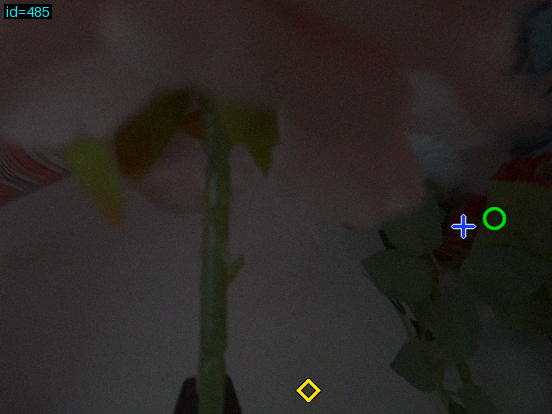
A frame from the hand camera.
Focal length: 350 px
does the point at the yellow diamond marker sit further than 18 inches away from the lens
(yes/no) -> No
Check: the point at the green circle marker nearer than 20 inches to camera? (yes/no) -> Yes
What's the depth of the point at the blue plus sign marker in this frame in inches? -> 9.6
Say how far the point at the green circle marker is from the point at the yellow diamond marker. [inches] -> 6.5
